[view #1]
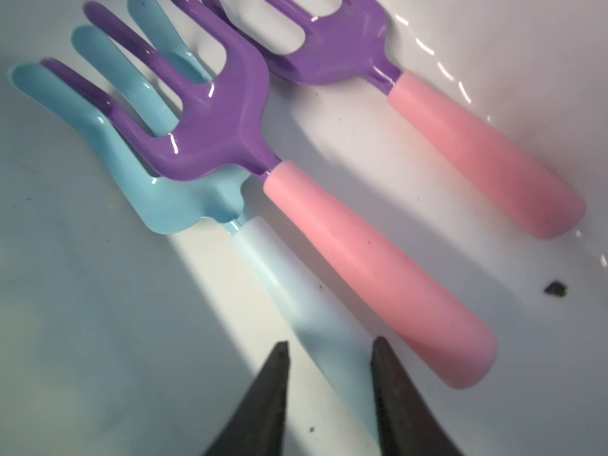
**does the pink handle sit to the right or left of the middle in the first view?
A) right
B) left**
A)

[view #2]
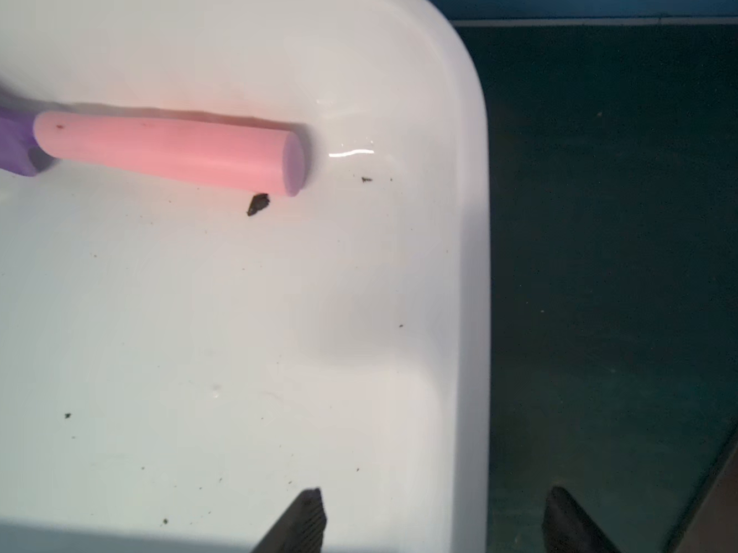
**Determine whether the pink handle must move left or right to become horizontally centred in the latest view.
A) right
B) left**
A)

